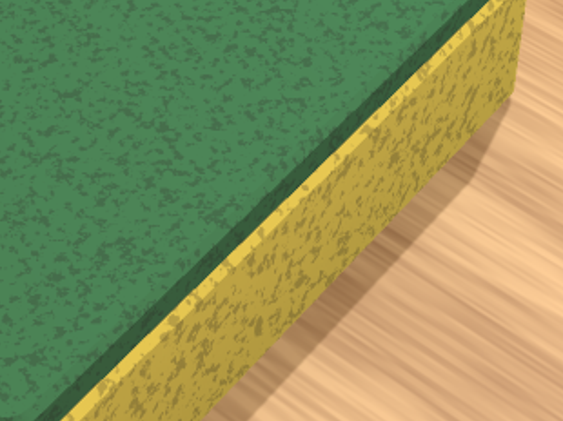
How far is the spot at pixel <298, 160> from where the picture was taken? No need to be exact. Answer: 237 millimeters
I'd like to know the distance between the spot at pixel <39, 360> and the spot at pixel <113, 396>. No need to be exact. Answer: 13 millimeters
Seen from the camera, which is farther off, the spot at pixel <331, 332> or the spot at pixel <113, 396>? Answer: the spot at pixel <331, 332>
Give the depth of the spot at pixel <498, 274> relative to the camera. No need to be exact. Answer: 267 millimeters
